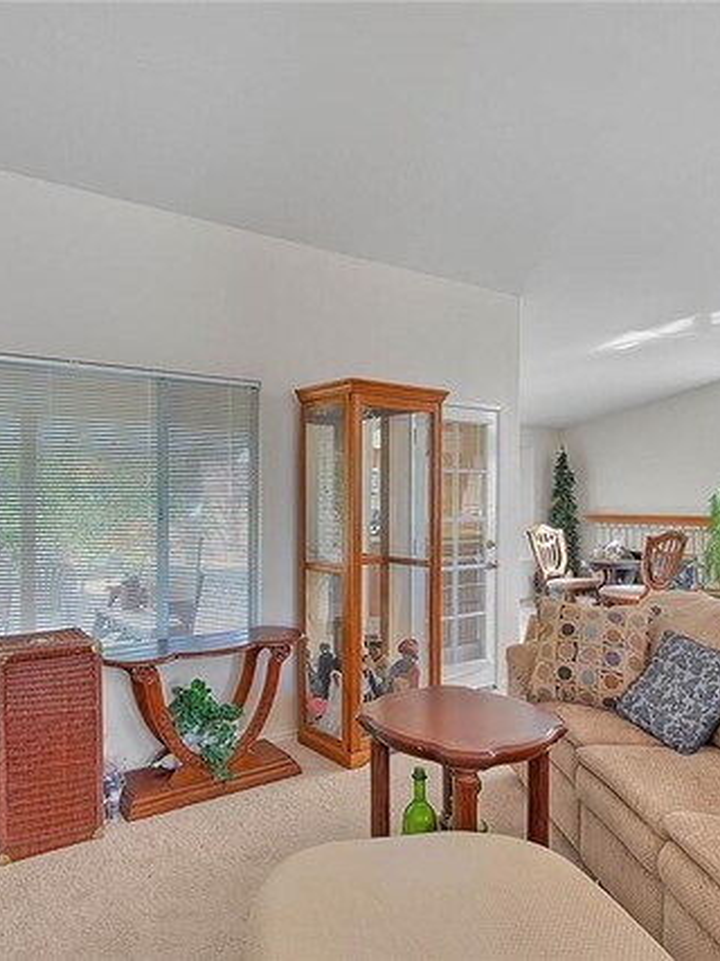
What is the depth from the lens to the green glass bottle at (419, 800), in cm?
200.0
